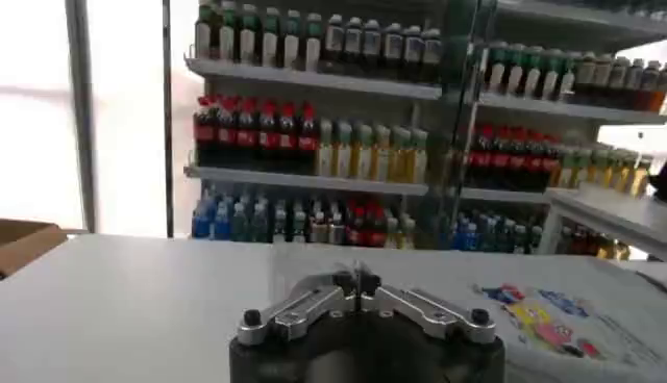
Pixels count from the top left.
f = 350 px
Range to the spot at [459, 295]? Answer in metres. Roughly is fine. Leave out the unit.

0.42

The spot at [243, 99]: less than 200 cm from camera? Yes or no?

yes

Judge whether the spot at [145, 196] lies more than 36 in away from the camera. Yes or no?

yes

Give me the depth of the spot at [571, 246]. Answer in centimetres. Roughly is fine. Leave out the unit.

145

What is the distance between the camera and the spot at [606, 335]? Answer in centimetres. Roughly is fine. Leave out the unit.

37

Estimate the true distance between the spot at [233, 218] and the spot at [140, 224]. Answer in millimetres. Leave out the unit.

942

